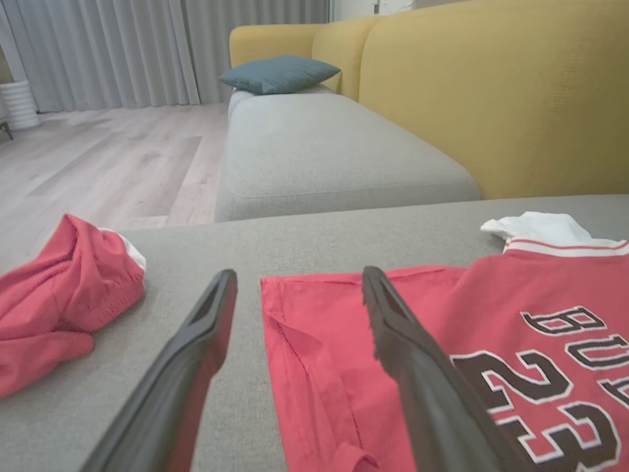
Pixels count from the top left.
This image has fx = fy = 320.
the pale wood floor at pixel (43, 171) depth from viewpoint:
1697 millimeters
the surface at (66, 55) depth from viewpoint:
3014 millimeters
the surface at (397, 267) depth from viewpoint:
339 millimeters
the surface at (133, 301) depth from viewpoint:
282 millimeters
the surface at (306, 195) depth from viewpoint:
630 millimeters
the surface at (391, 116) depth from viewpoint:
1218 millimeters
